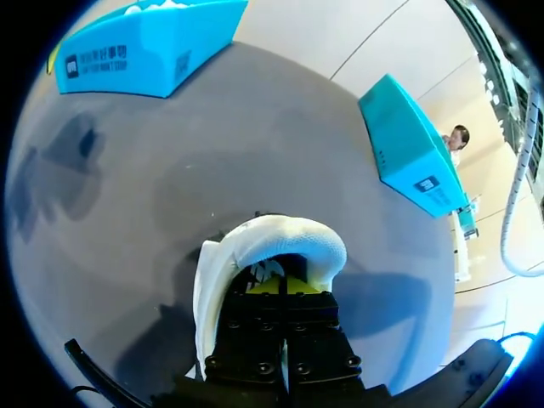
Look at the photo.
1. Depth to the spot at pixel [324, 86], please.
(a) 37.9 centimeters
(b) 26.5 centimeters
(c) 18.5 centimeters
a
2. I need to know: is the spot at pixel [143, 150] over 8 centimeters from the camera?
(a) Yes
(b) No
a
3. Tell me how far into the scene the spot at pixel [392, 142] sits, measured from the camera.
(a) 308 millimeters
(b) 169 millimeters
a
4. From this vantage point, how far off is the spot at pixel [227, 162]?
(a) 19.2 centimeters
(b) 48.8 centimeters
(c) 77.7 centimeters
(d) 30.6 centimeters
a
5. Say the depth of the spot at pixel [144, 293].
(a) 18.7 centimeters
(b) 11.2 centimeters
b
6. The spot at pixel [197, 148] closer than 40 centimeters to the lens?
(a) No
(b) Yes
b
